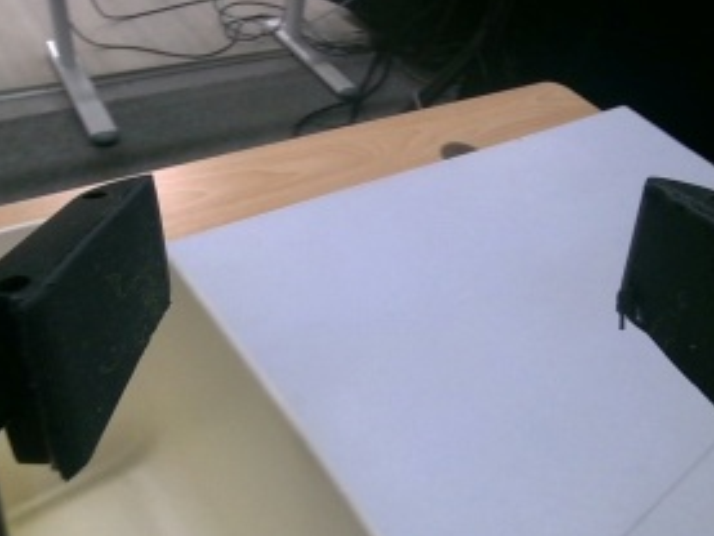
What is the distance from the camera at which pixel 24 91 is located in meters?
1.566

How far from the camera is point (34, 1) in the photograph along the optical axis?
192.5cm

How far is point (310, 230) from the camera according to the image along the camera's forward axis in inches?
16.29

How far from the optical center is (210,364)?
182mm

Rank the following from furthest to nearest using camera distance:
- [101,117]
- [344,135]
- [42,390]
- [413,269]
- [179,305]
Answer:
[101,117] → [344,135] → [413,269] → [179,305] → [42,390]

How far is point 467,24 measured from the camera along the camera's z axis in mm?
1736

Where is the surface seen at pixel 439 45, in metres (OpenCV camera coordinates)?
(0.276, -0.746, 1.848)

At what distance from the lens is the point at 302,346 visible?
0.342 m

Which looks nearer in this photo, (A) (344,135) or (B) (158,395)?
(B) (158,395)

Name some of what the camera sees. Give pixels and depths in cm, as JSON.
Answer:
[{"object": "white mat", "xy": [460, 333], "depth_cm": 37.5}, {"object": "bin", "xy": [241, 372], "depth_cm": 16.3}]

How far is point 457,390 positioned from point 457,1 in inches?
65.76

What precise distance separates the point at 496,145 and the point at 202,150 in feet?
3.780

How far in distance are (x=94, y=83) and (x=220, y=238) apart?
5.052 ft

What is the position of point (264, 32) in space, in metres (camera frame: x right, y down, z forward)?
(-0.353, -0.898, 2.106)

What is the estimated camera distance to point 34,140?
1.434 m

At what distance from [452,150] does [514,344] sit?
0.838 ft

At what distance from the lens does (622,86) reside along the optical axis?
140.2 centimetres
